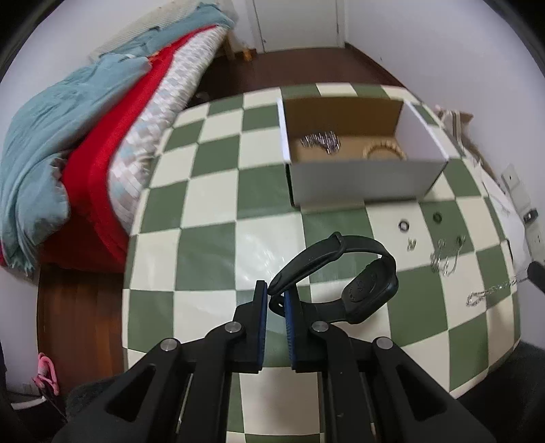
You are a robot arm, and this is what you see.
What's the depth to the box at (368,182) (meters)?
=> 0.194 m
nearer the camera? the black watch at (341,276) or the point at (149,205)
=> the black watch at (341,276)
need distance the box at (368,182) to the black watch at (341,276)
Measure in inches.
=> 3.9 in
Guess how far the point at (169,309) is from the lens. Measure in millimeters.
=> 201 mm
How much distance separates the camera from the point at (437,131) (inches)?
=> 10.3 in
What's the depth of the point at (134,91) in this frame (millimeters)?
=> 438 mm
